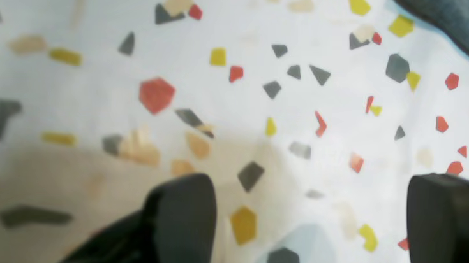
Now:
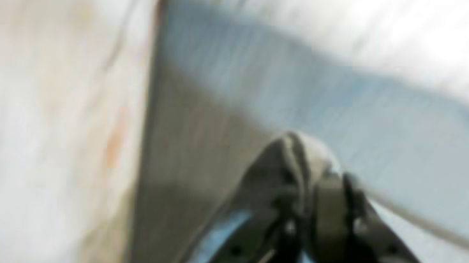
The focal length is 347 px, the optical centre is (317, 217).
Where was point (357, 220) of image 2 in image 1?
on the gripper
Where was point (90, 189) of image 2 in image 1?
out of view
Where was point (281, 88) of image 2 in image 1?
out of view
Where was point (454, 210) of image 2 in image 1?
out of view
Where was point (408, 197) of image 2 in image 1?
out of view
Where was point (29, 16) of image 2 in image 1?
out of view
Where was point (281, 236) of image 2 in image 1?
on the gripper
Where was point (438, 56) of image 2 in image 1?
out of view
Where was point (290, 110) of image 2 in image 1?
out of view
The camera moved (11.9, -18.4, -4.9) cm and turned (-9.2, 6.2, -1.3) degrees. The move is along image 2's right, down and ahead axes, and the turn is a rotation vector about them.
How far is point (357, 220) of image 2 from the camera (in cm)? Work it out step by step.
Match in image 1: it moves with the camera, so can't triangulate
Estimated depth ≈ 9.8 cm
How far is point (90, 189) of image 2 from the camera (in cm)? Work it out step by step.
Match in image 1: out of view, so can't triangulate
Estimated depth ≈ 18.9 cm
